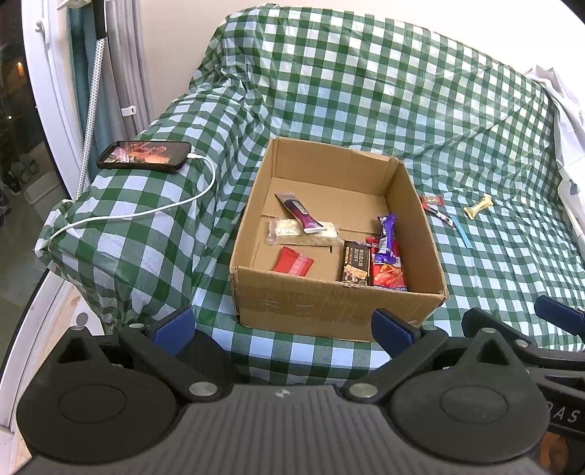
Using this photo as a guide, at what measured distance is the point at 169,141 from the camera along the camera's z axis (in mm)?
405

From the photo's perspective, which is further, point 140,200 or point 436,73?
point 436,73

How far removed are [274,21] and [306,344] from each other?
30.63 inches

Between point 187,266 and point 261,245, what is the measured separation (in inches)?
5.00

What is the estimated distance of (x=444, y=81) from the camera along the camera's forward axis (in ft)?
1.91

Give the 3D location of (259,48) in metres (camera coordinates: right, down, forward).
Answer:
(-0.068, -0.530, 0.596)

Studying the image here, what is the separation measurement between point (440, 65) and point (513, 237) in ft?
1.74

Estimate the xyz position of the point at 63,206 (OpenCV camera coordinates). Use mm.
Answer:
(-315, -54, 290)

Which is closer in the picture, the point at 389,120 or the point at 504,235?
the point at 504,235

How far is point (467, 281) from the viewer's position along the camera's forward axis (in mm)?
456

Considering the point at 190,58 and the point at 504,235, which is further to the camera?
the point at 190,58

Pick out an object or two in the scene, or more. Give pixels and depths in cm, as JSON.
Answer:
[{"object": "phone", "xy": [144, 155], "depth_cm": 36.9}, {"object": "dark chocolate bar", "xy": [354, 263], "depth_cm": 41.7}, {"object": "purple bar", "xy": [385, 239], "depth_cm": 43.6}, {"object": "maroon stick", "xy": [298, 212], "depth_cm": 46.0}, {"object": "open cardboard box", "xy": [314, 307], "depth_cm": 32.4}, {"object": "orange-red pack", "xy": [388, 275], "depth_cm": 41.2}]

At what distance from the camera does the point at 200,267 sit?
422mm

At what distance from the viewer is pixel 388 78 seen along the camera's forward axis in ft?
2.00

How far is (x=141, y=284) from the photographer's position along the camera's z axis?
28.3cm

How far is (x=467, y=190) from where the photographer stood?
66.5cm

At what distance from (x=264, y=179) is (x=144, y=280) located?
286 millimetres

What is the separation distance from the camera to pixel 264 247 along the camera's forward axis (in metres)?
0.44
